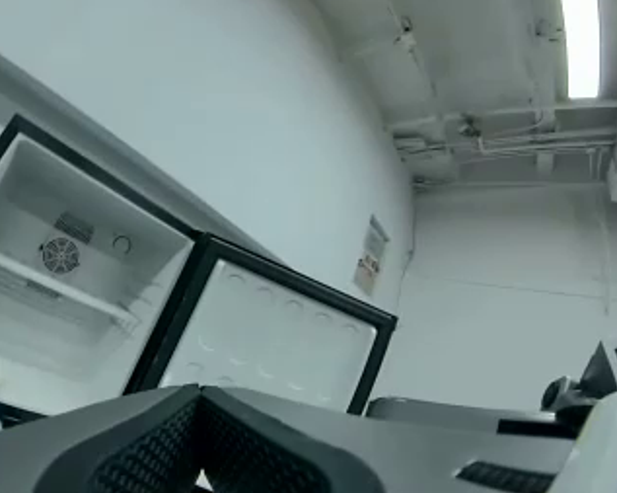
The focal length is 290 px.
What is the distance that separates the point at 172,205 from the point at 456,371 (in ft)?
7.82

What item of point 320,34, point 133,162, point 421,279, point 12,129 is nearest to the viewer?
point 12,129

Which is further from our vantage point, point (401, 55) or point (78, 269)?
point (401, 55)

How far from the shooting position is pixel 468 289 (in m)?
2.54

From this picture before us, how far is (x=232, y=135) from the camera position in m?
1.18

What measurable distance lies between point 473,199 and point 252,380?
2.99 metres

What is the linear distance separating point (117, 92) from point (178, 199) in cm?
47.1

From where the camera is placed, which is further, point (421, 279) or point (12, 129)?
point (421, 279)

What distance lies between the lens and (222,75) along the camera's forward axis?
3.665 ft

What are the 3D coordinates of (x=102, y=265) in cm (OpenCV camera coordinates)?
(-46.6, 5.0, 56.1)

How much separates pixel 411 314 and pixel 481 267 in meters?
0.72

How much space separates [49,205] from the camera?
1.489 ft

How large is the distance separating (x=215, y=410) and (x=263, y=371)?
17.96 inches

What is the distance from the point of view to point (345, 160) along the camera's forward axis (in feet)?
6.47

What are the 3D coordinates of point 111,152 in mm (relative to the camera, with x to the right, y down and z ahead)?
(-676, -340, 848)

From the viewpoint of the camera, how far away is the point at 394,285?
2.81 m

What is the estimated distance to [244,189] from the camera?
4.140 feet

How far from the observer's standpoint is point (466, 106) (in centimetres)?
228.9

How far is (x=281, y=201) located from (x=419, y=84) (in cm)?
152.7

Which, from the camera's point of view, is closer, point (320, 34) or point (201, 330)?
point (201, 330)

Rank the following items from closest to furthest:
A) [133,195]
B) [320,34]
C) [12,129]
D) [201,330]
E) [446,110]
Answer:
[12,129], [133,195], [201,330], [320,34], [446,110]

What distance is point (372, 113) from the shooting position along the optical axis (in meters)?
2.32

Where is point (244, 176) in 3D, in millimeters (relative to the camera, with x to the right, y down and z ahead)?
(-273, -312, 1259)
